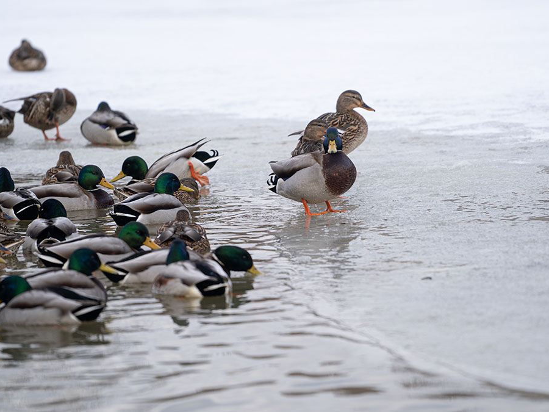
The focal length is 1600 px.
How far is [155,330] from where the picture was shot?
7739 mm

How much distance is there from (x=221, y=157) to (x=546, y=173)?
16.7ft

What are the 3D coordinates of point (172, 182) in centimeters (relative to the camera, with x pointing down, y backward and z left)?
(-19, -1345, 86)

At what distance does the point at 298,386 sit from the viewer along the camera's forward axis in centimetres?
631

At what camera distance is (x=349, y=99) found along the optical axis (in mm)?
17553

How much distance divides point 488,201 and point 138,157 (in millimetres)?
4255

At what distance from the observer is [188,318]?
8108 millimetres

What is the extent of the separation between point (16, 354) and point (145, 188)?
287 inches

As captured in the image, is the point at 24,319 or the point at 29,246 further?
the point at 29,246

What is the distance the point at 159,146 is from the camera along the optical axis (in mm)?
20584

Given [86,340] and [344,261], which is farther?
[344,261]

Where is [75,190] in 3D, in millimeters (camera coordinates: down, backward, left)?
(-142, -14384, 1780)

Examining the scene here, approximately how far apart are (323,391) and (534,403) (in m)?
0.84

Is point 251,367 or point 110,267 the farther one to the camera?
point 110,267

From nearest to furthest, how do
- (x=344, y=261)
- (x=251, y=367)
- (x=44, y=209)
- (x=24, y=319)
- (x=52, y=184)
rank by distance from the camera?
(x=251, y=367) < (x=24, y=319) < (x=344, y=261) < (x=44, y=209) < (x=52, y=184)

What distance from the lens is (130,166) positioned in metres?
15.6

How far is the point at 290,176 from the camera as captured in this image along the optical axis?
12.9 m

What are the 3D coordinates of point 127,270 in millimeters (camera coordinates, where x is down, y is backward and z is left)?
(371, -9293, 850)

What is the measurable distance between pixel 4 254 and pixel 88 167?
4.18m

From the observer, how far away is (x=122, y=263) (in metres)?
9.31

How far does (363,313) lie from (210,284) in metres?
1.08

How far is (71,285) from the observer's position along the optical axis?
27.7ft

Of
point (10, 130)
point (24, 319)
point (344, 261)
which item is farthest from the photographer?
point (10, 130)
